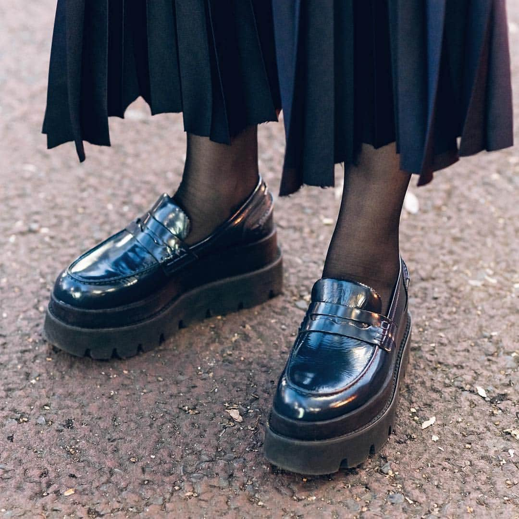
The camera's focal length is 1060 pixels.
Query: Give me the range from the camera to the loafer leather upper at (157, 258).
[1] 1058 mm
[2] 650 mm
Result: 1
Query: distance the black patent loafer at (164, 278) and the loafer leather upper at (157, 258)
A rough figure will do.
Result: 23 mm.
Query: How broad is the black patent loafer at (164, 278)?
[1] 536 mm
[2] 118 mm
[3] 251 mm
Result: 2
Query: I'd like the real length of the loafer leather upper at (157, 258), please.
[1] 119 mm
[2] 240 mm
Result: 2
Query: What's the actual width across the loafer penny strap at (350, 324)?
[1] 13 mm
[2] 27 mm
Result: 2
